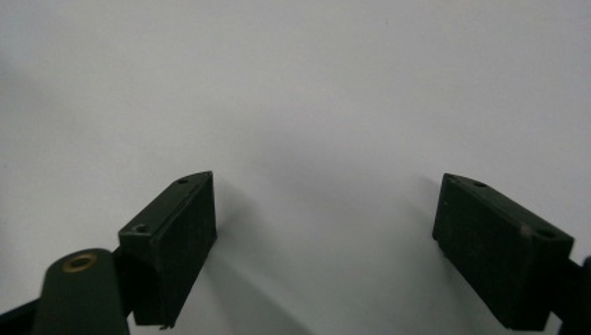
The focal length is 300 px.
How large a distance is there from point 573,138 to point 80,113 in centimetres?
20.6

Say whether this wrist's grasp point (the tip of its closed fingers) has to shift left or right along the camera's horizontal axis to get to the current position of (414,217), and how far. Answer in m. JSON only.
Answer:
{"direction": "right", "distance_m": 0.034}

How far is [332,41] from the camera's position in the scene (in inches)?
5.93

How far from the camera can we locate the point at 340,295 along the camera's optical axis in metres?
0.098

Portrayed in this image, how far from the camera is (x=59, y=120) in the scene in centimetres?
12.9

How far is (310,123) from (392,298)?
0.072m

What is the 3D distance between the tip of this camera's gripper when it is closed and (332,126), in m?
0.028

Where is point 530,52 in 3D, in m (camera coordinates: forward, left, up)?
(0.145, -0.114, 0.055)

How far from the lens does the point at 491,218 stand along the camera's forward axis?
2.73 inches

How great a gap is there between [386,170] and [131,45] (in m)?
0.138

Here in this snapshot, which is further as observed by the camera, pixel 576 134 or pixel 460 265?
pixel 576 134

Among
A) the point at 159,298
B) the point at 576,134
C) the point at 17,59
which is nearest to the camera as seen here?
the point at 159,298

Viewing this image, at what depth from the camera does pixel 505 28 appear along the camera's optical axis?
0.504 ft

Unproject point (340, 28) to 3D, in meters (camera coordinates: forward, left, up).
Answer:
(0.155, -0.024, 0.071)

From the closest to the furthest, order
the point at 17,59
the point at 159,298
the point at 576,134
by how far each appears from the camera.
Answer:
1. the point at 159,298
2. the point at 576,134
3. the point at 17,59

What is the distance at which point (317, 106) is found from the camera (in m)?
0.131

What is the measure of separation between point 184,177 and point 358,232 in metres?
0.061

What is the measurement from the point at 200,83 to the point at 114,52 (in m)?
0.051

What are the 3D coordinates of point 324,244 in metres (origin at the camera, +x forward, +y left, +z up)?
(0.105, -0.010, -0.027)

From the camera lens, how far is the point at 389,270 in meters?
0.101

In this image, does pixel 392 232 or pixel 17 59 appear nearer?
pixel 392 232

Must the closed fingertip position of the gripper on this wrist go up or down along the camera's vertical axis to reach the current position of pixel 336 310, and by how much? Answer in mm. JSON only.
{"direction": "down", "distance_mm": 39}

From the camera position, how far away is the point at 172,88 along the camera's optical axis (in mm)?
137

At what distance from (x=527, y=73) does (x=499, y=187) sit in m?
0.064

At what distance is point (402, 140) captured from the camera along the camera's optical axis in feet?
0.404

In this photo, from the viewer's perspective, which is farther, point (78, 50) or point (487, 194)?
point (78, 50)

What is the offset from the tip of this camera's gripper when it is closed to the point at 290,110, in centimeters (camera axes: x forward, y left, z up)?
(1.8, 1.1, 3.1)
